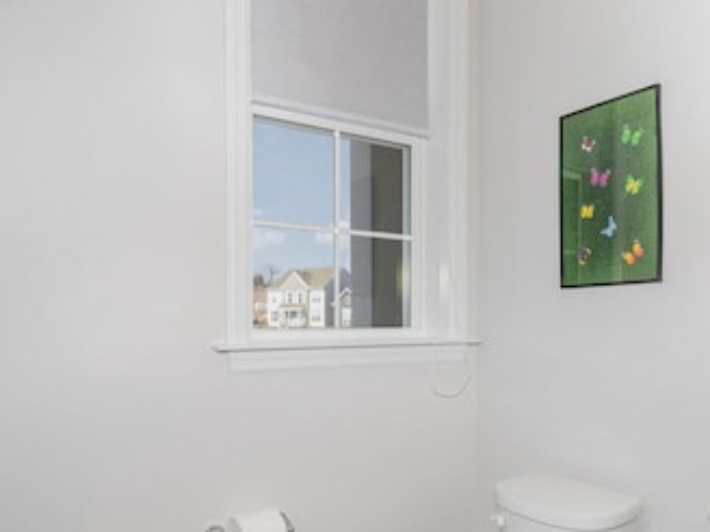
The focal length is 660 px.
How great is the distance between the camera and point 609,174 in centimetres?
167

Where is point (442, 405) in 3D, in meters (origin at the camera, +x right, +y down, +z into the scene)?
(0.28, 0.44, 2.04)

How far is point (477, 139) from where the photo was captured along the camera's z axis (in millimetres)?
2162

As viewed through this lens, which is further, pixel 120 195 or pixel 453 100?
pixel 453 100

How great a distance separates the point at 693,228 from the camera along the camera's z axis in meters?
1.45

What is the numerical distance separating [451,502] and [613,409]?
2.21 feet

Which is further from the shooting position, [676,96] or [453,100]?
[453,100]

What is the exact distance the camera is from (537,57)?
76.5 inches

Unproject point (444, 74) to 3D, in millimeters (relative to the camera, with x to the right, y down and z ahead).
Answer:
(299, -610, 2149)

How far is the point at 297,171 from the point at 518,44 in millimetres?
778

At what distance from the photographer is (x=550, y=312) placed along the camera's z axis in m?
1.85

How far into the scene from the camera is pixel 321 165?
6.63 feet

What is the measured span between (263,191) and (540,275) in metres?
0.83

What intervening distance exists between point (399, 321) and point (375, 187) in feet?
1.42

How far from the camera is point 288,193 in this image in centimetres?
197

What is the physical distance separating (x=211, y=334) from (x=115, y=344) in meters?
0.21

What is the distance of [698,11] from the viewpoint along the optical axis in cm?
147

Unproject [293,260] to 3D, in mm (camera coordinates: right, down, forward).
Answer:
(-166, -10, 1962)

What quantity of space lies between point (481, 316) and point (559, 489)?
26.3 inches

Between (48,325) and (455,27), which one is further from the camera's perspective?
(455,27)

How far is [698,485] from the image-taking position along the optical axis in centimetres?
139
